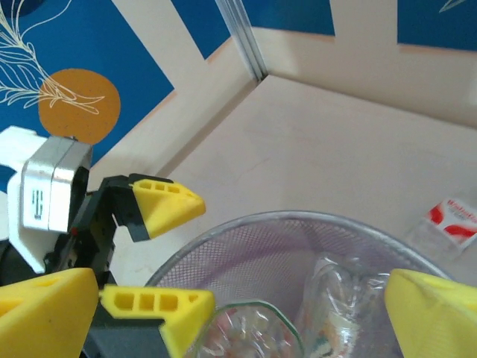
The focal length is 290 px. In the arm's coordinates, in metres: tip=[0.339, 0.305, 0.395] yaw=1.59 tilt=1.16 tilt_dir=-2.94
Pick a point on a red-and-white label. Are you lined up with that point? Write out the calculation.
Red-and-white label: at (452, 216)
Going straight down, the gripper lands at: (325, 351)
Error right in the picture: about 0.163 m
Error up in the picture: about 0.161 m
Picture right, in the arm's axes = (cos(yaw), sin(yaw)) = (cos(1.59), sin(1.59)) = (-0.019, 1.000)
Picture up, in the arm's axes = (-sin(yaw), cos(yaw)) = (-1.000, -0.019)
Move = error right * picture right + error up * picture up = 0.163 * (-0.019, 1.000) + 0.161 * (-1.000, -0.019) = (-0.164, 0.160) m
Goal = tip + move = (0.339, 0.305) + (-0.164, 0.160) = (0.175, 0.465) m
Length of the move = sqrt((-0.164)^2 + 0.160^2) = 0.229 m
Lined up (within 0.02 m)? 0.229 >= 0.02, so no
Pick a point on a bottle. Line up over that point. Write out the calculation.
Bottle: at (446, 231)
Going straight down, the gripper lands at: (325, 351)
Error right in the picture: about 0.150 m
Error up in the picture: about 0.143 m
Picture right, in the arm's axes = (cos(yaw), sin(yaw)) = (cos(1.59), sin(1.59)) = (-0.019, 1.000)
Picture up, in the arm's axes = (-sin(yaw), cos(yaw)) = (-1.000, -0.019)
Move = error right * picture right + error up * picture up = 0.150 * (-0.019, 1.000) + 0.143 * (-1.000, -0.019) = (-0.146, 0.147) m
Goal = tip + move = (0.339, 0.305) + (-0.146, 0.147) = (0.193, 0.452) m
Length of the move = sqrt((-0.146)^2 + 0.147^2) = 0.207 m
Lined up to begin with (within 0.02 m)? 0.207 >= 0.02, so no
